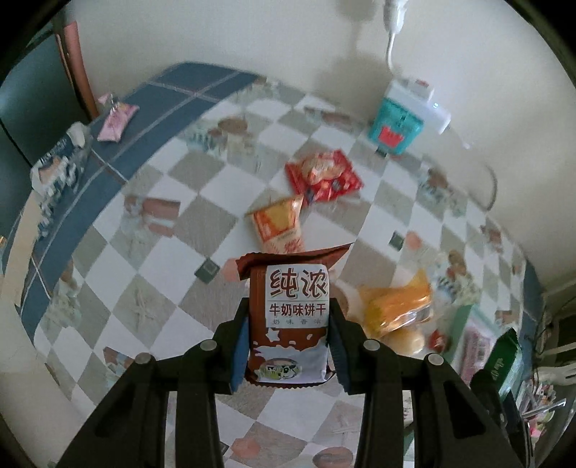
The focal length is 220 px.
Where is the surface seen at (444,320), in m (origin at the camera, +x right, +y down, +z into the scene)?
(0.226, 0.105, 0.246)

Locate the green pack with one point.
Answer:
[504, 360]

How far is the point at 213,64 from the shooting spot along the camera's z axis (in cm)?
39.9

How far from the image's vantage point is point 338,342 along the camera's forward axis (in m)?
0.083

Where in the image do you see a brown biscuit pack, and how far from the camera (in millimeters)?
(292, 317), 97 millimeters

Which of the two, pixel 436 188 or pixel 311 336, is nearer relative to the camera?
pixel 311 336

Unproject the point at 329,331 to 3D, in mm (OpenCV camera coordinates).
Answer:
(20, 39, 97)

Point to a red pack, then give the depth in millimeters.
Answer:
(320, 176), 261 millimeters

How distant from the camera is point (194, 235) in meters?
0.239

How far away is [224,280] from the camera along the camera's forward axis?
22.7 cm

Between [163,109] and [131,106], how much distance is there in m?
0.073

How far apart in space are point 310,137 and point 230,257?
0.762 feet

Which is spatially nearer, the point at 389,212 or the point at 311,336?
the point at 311,336

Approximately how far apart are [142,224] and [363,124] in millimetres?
415

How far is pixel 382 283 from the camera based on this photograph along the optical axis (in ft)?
0.826

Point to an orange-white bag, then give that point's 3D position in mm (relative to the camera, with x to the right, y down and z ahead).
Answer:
(281,223), at (-6, -24, 219)

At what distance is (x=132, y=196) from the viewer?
0.799 feet

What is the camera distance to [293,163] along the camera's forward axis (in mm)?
284

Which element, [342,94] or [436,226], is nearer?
[436,226]

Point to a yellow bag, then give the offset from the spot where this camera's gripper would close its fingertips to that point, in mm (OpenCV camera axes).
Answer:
[396,302], offset (110, 21, 68)

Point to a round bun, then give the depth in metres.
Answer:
(407,340), 0.198 metres

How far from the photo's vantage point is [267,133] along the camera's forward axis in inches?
12.42

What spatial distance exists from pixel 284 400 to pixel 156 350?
0.144 meters
